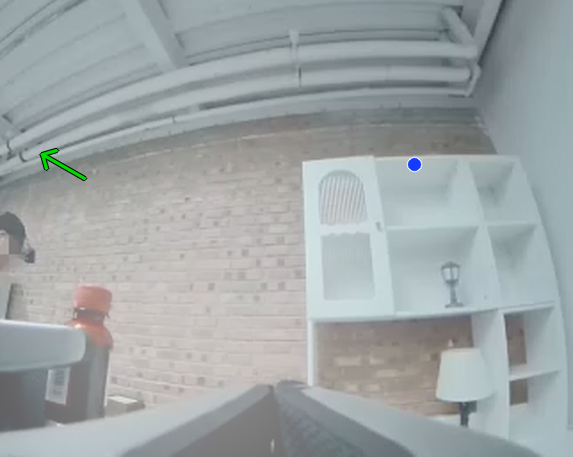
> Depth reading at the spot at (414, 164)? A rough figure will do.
~1.1 metres
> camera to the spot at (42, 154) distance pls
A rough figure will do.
~1.8 metres
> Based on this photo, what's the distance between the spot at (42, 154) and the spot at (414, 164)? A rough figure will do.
~2.8 metres
